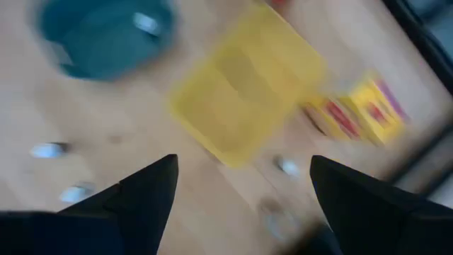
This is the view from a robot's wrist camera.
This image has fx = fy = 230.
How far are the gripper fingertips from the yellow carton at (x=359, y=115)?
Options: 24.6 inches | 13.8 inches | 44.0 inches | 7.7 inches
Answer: 7.7 inches
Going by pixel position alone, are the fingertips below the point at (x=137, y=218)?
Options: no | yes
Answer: no
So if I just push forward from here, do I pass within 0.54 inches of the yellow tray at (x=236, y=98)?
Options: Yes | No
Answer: No
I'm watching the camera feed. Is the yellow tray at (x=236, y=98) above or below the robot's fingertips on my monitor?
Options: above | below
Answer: above
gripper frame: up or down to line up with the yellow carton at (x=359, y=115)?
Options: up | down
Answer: down
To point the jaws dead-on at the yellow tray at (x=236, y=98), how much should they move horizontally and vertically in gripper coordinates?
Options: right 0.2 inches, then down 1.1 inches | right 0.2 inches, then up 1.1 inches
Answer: right 0.2 inches, then down 1.1 inches
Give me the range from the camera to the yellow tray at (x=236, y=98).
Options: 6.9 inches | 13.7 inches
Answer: 13.7 inches
